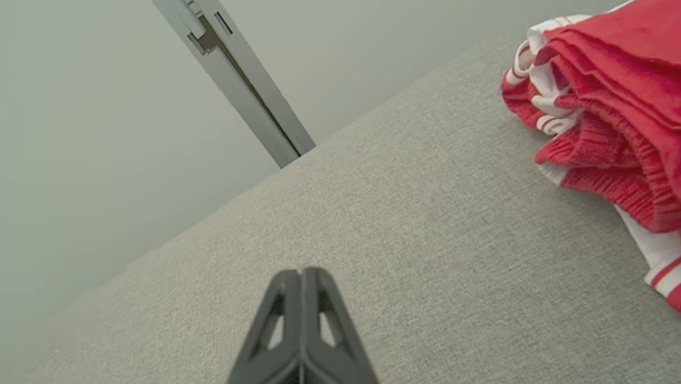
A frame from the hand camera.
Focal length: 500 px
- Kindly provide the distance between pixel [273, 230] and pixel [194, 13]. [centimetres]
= 44.7
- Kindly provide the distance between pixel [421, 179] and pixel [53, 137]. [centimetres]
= 66.2
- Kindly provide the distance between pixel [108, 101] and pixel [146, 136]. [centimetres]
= 7.8
